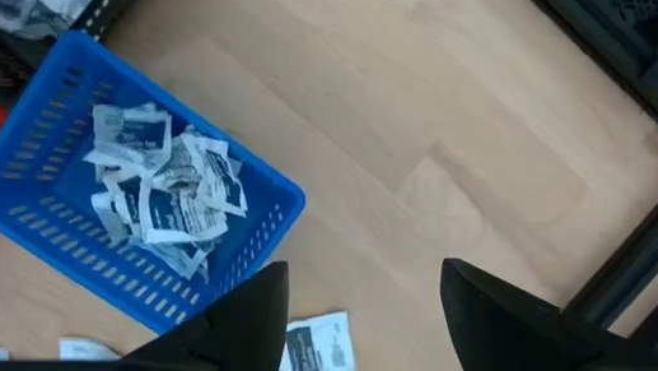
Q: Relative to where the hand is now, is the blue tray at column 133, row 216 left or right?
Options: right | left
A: left
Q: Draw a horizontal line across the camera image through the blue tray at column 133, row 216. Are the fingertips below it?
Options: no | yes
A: yes
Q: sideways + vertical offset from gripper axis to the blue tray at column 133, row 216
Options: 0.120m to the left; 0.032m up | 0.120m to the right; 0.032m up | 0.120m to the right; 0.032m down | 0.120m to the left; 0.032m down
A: 0.120m to the left; 0.032m down
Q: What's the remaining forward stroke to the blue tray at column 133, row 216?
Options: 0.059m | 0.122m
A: 0.122m
